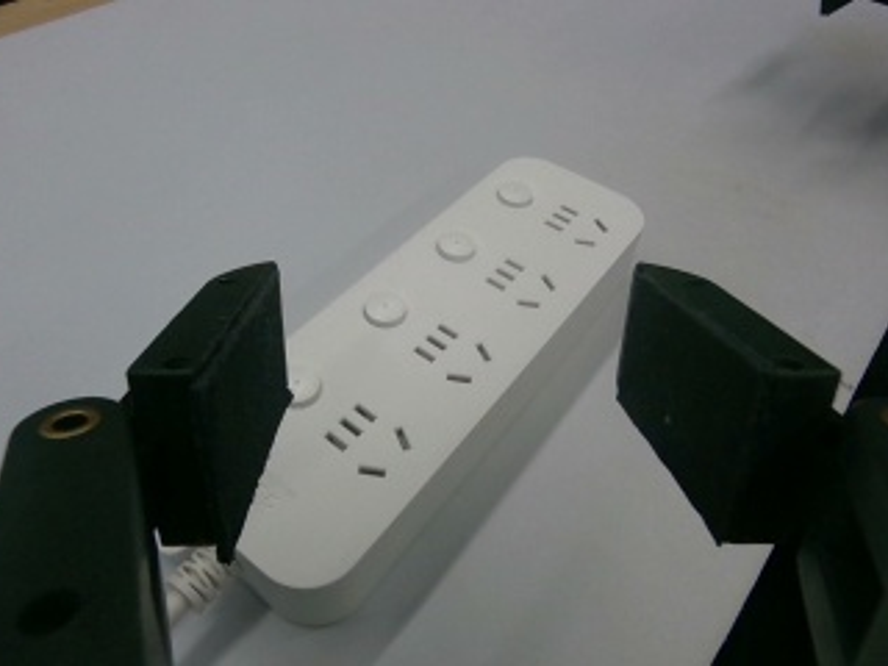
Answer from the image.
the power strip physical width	0.073m
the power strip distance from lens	0.197m
